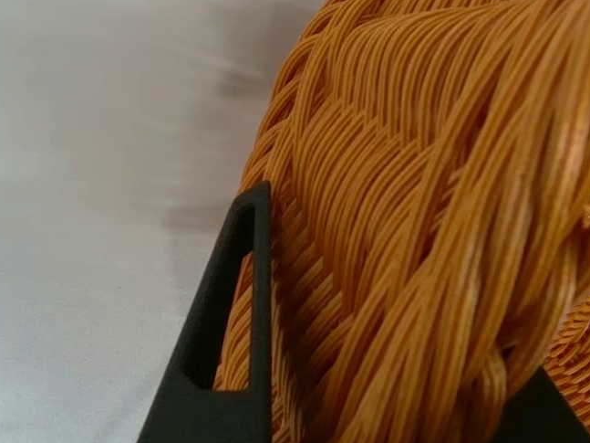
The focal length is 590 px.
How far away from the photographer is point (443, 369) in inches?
2.45

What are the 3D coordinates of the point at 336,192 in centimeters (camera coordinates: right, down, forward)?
(0.7, -0.5, 9.6)

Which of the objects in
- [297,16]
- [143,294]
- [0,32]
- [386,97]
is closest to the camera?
[386,97]

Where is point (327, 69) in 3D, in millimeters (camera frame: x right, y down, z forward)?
(7, -31, 121)

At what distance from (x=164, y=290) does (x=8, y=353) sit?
5.0 cm

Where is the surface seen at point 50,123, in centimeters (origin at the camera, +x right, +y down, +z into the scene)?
(-6.1, -2.4, 14.6)

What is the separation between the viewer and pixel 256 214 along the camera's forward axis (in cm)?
11.2

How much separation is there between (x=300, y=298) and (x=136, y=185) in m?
0.087

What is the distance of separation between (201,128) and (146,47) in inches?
1.14

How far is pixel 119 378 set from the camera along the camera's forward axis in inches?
7.98

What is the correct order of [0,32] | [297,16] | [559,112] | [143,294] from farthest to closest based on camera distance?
[143,294], [297,16], [0,32], [559,112]

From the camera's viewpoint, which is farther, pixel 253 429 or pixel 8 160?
pixel 8 160

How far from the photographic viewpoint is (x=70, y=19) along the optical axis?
0.446 feet

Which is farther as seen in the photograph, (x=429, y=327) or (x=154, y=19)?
(x=154, y=19)

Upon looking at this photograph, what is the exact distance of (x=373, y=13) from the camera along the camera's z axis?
122 millimetres

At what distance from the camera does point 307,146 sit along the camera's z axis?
0.115m

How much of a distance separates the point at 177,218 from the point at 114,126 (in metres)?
0.037

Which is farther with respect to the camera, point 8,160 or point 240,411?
point 8,160

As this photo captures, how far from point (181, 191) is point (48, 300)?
0.050m

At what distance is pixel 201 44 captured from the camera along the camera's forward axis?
0.155 meters

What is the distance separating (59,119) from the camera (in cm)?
14.6

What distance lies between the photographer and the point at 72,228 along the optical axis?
0.538 ft

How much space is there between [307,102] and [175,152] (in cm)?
5.8
